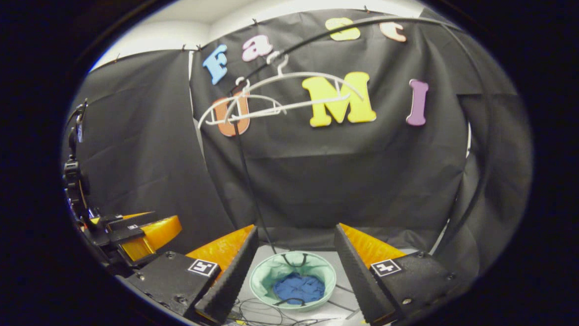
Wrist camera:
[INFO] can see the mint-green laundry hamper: Yes
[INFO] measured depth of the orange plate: Not found
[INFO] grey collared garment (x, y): Not in this picture
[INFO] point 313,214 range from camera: 1.02 m
